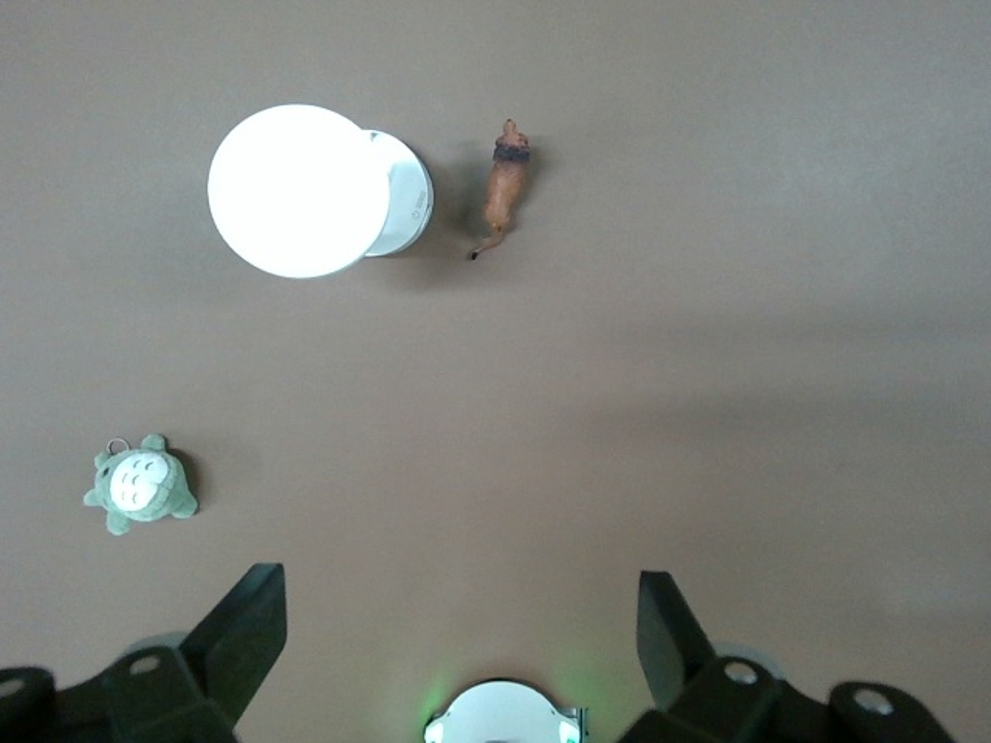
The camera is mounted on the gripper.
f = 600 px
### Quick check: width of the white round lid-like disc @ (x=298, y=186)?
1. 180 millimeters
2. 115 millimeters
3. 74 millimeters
2. 115 millimeters

